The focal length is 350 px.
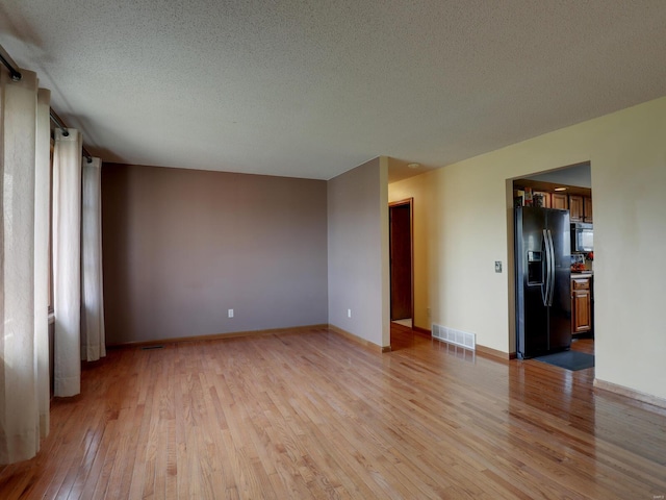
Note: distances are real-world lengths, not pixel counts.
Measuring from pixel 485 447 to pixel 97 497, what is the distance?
227 cm

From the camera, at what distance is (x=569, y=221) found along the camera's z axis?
4965 mm

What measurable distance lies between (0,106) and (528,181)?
5282mm

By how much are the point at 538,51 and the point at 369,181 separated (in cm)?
272

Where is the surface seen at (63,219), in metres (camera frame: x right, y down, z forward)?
(-2.40, -0.27, 3.09)

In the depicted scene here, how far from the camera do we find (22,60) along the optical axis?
7.30ft

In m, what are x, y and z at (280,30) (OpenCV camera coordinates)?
(-0.29, -1.23, 1.94)

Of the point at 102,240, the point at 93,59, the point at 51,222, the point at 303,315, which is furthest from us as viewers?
the point at 303,315

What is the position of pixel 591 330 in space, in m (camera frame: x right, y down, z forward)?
(3.89, 1.21, 5.21)

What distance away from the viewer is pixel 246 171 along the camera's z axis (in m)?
5.36

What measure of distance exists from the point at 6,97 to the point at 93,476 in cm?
228

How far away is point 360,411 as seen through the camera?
9.13 ft

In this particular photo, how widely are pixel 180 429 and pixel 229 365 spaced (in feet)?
4.85

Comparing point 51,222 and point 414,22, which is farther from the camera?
point 51,222

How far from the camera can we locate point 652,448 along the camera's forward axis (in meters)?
2.21

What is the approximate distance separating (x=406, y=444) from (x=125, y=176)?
4.85 metres

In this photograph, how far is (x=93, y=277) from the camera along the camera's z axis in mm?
4000

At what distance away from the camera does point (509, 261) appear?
415cm

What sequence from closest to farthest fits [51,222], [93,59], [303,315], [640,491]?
[640,491], [93,59], [51,222], [303,315]

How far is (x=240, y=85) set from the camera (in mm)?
2572

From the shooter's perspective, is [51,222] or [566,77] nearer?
[566,77]

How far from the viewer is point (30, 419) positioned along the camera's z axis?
2.10 meters
